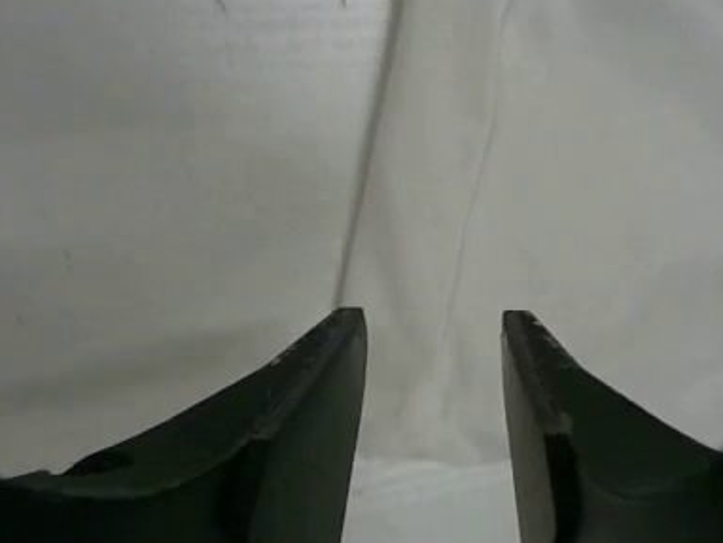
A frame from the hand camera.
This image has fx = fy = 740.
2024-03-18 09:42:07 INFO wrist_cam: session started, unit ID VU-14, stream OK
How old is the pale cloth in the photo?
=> I can't tell the cloth's age from the photo.
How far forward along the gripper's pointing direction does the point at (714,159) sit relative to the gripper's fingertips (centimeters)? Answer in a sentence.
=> The along-axis distance from the fingertips to the point at (714,159) works out to 8.9 cm.
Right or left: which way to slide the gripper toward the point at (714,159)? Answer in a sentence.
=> Relative to the gripper, the point at (714,159) is on the right.
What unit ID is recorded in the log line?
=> The log line gives the unit ID as VU-14.
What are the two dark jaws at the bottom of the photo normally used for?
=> They are normally used for grasping and holding objects.
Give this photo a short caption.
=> Open gripper over pale fabric
